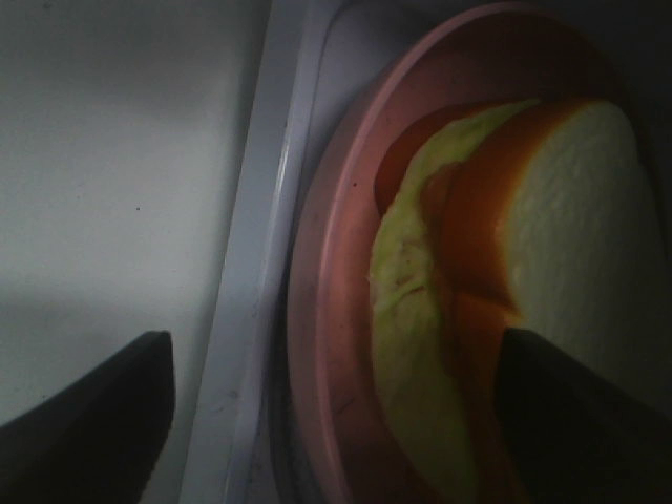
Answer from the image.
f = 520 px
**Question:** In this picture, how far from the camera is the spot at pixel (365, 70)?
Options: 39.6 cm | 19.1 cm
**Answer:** 19.1 cm

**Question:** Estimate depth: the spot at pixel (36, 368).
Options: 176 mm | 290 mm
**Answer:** 176 mm

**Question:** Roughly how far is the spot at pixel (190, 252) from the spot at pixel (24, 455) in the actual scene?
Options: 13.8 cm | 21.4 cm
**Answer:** 13.8 cm

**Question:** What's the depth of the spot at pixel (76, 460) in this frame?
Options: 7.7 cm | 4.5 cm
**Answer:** 7.7 cm

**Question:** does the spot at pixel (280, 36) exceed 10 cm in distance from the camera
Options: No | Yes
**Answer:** Yes

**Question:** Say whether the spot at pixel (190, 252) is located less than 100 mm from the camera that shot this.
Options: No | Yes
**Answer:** No

